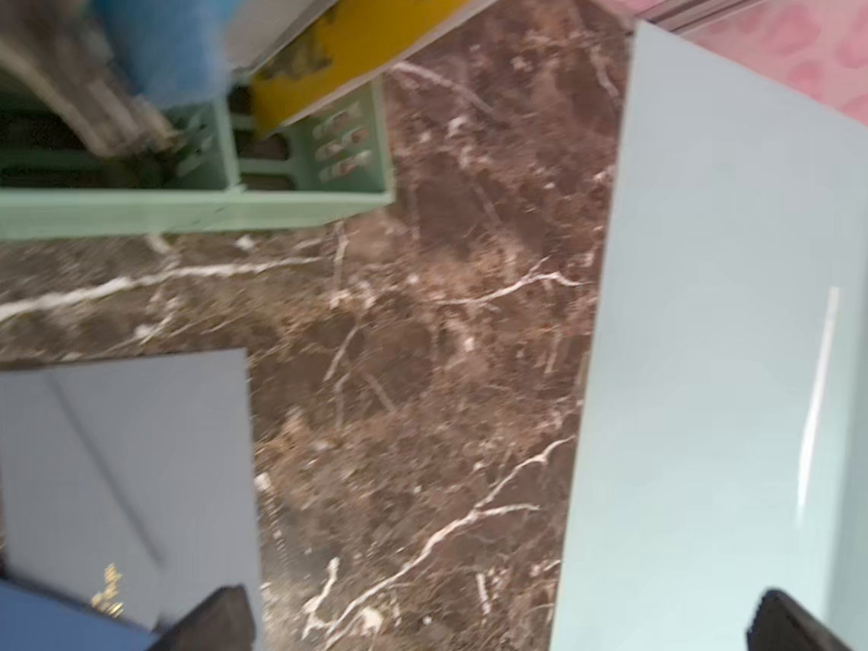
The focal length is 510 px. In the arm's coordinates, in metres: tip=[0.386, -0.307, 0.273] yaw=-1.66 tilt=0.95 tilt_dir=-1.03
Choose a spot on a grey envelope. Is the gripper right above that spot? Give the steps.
Grey envelope: pixel (124, 447)
Where the gripper would land: (133, 443)
Gap right in the image ≈ -0.004 m
Gap up in the image ≈ -0.001 m
Image right, in the arm's axes = (cos(yaw), sin(yaw)) = (cos(-1.66), sin(-1.66)) = (-0.089, -0.996)
Image up, in the arm's axes = (-sin(yaw), cos(yaw)) = (0.996, -0.089)
Move = gap right × image right + gap up × image up = -0.004 × (-0.089, -0.996) + (-0.001) × (0.996, -0.089) = (-0.001, 0.004) m
Target = tip + move = (0.386, -0.307) + (-0.001, 0.004) = (0.385, -0.303) m
Distance to move = √((-0.001)² + 0.004²) = 0.004 m
Lined up (within 0.02 m)? 0.004 < 0.02, so yes
